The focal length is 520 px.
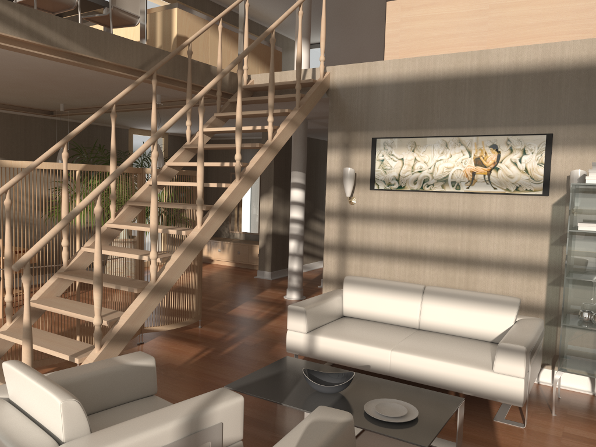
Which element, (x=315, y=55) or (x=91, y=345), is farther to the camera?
(x=315, y=55)

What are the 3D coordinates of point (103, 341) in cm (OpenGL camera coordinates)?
(-115, -70, -305)

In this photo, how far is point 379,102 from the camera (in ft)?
15.7

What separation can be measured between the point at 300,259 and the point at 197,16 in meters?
3.35

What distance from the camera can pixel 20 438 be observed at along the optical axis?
1877 millimetres

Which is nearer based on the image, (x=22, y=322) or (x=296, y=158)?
(x=22, y=322)

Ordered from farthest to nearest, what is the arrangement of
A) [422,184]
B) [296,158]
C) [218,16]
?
1. [296,158]
2. [218,16]
3. [422,184]

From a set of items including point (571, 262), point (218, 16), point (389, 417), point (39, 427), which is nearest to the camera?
point (39, 427)

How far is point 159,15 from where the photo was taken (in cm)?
624

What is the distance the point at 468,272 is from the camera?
14.6 feet

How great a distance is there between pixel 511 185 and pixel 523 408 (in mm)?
1721

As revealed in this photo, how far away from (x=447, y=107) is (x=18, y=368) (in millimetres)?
3750

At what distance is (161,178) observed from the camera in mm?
4519

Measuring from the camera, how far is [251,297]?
6.95 metres

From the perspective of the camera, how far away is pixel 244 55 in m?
3.94

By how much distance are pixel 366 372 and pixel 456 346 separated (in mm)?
856

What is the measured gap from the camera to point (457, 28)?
4586mm

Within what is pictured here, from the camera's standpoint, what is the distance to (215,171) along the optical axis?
33.6 feet

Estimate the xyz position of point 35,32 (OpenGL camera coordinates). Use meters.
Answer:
(-1.84, 1.34, -3.62)

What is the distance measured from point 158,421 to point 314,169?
751cm

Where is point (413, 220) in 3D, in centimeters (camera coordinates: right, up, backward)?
(105, 2, -468)

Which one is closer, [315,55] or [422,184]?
[422,184]

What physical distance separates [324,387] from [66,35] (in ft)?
10.2
